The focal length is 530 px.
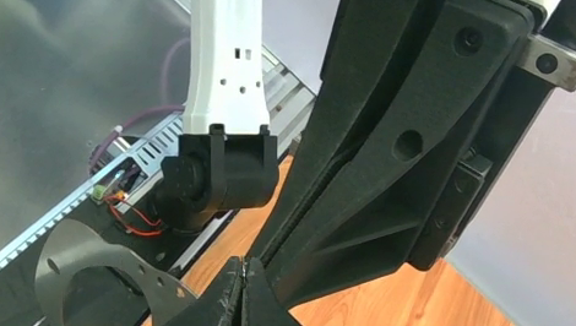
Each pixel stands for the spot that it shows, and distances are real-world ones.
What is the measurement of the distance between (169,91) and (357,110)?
500 mm

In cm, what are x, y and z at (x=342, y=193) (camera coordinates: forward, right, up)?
(16.3, 1.7, -0.9)

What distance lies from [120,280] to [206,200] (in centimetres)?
12.5

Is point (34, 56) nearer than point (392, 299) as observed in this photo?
Yes

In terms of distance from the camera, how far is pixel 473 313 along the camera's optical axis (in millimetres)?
711

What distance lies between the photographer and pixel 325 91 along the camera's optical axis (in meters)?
0.171

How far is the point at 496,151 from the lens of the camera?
0.186m

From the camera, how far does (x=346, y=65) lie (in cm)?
16.6

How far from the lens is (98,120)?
1.828ft

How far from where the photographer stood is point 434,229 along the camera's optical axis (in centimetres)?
19.4

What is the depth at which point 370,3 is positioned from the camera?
0.526 ft

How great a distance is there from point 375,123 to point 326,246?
0.139 feet

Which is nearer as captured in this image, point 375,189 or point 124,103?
point 375,189

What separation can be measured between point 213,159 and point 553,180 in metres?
0.471

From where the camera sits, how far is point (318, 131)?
17.1cm

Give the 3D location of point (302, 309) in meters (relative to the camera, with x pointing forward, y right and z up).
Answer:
(0.568, 0.015, -0.161)

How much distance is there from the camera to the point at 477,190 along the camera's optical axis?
0.598 ft

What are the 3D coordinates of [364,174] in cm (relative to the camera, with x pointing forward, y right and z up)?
(16.2, 2.3, -0.4)

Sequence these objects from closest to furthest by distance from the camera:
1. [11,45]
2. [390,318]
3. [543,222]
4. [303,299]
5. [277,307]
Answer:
[277,307] < [303,299] < [11,45] < [390,318] < [543,222]

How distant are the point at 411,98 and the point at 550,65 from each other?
4.0 cm

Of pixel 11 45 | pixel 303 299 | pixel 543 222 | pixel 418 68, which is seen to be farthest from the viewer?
pixel 543 222

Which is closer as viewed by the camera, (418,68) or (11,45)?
(418,68)

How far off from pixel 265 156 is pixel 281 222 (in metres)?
0.293
